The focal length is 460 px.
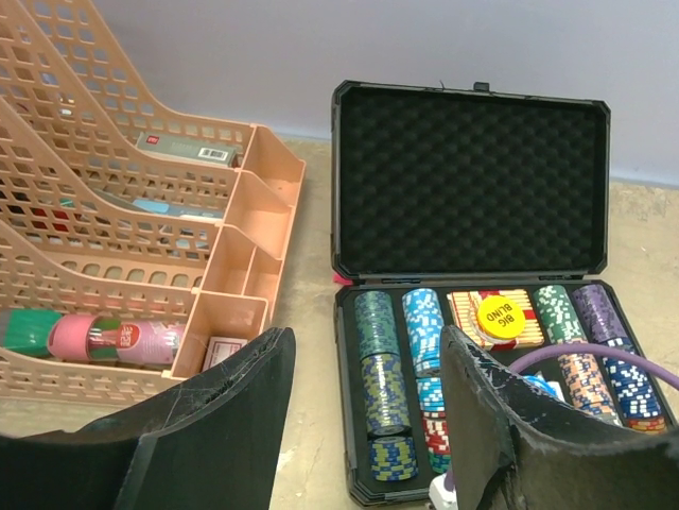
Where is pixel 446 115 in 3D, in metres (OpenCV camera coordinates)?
(0.120, -0.157, 0.503)

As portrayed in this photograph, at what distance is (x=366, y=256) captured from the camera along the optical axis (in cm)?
50.0

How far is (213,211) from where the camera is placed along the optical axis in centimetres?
56.7

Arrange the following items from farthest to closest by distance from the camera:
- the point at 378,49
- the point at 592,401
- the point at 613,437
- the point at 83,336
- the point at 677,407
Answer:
the point at 378,49
the point at 677,407
the point at 83,336
the point at 592,401
the point at 613,437

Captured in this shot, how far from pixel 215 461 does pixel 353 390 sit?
1.135 ft

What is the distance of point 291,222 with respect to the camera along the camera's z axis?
541mm

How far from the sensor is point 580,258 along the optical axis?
20.96 inches

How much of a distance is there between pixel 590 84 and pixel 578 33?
0.09m

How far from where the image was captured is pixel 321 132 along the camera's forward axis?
702mm

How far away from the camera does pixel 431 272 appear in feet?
1.66

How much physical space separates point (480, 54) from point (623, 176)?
1.173 ft

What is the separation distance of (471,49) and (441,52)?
3.9cm

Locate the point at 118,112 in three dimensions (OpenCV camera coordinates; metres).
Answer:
(-0.260, -0.169, 0.570)

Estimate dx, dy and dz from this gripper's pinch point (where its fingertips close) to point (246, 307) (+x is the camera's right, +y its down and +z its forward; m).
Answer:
(-0.093, 0.022, 0.286)

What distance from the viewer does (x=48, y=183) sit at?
1.480 feet

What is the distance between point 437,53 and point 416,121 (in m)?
0.16

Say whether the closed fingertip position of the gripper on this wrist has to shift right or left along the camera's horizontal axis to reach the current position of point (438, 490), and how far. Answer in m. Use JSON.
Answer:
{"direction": "right", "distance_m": 0.055}

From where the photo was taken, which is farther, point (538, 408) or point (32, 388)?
point (32, 388)

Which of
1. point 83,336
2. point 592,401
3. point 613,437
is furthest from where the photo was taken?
point 83,336

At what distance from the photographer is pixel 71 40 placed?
1.660 feet

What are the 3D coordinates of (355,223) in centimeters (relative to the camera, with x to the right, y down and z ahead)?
(1.9, -3.4, 49.9)

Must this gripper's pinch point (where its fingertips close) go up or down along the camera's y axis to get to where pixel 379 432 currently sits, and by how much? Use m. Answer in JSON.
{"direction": "down", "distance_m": 0.127}

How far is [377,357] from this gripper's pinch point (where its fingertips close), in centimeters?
28.4

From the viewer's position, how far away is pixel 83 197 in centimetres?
46.1

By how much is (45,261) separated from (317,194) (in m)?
0.32

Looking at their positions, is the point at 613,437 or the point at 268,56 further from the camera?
the point at 268,56

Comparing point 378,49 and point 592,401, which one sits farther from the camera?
point 378,49
